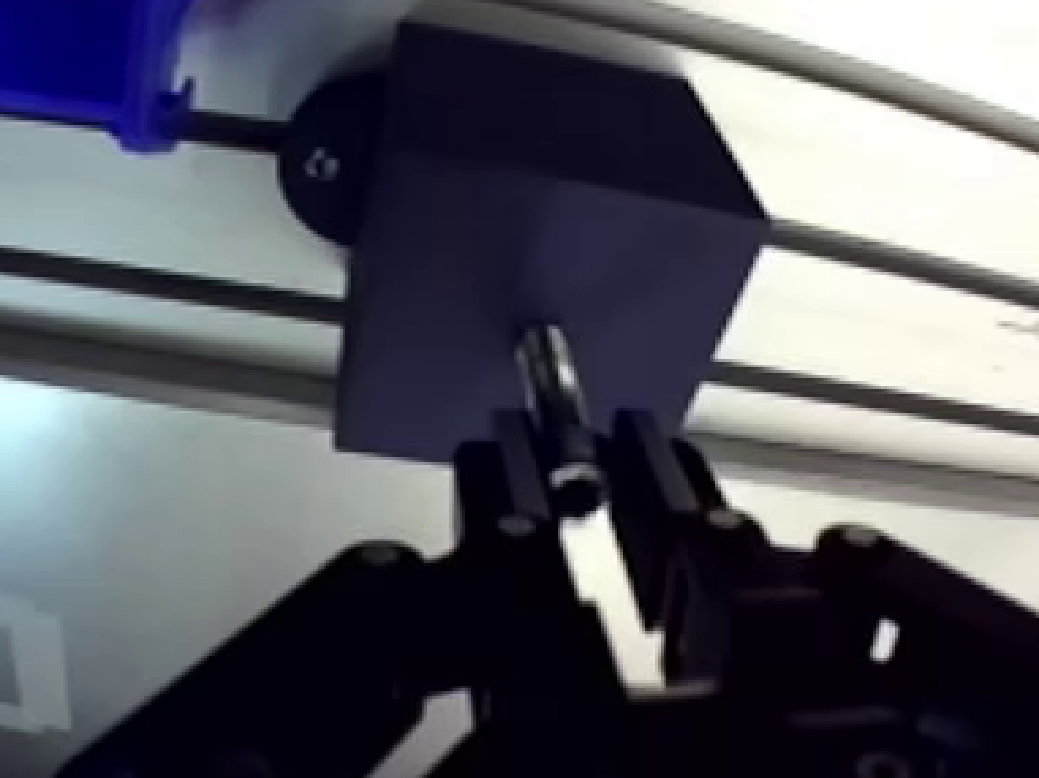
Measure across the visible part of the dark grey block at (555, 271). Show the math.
Physical size ≈ 7.7 cm
Opposite edges: (360, 231), (733, 309)
Apparent size = √((733 − 360)² + (309 − 231)²) = 381 px
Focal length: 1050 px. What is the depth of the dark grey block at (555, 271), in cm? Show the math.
Distance from the camera = focal length × physical size / apparent size = 1050 × 7.7 / 381 = 21.2 cm
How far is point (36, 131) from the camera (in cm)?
25.7
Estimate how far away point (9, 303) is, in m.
0.289
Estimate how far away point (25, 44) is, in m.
0.220
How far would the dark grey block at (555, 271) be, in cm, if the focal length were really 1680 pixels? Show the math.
Distance from the camera = focal length × physical size / apparent size = 1680 × 7.7 / 381 = 34.0 cm
